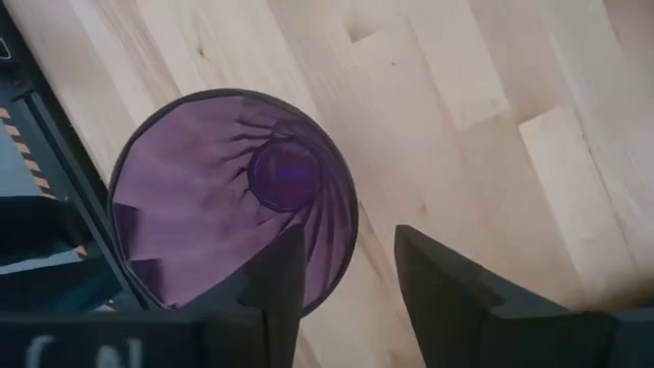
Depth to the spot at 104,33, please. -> 25.4 centimeters
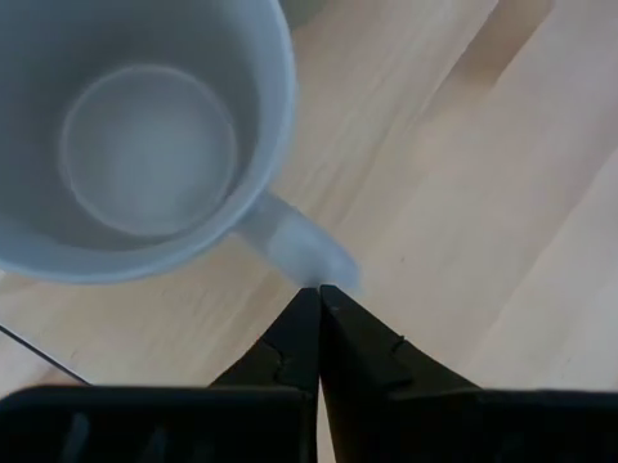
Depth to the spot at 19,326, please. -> 21.6 centimeters
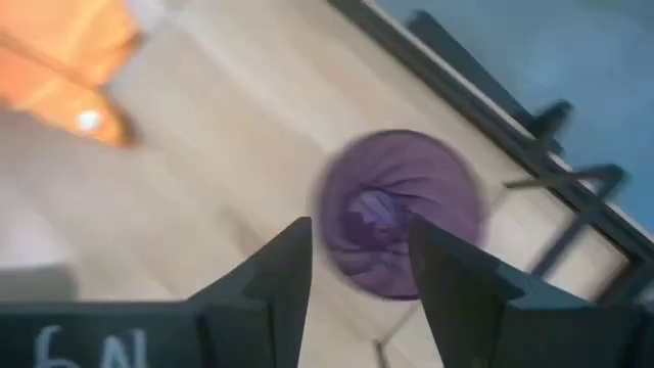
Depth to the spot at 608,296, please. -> 35.4 centimeters
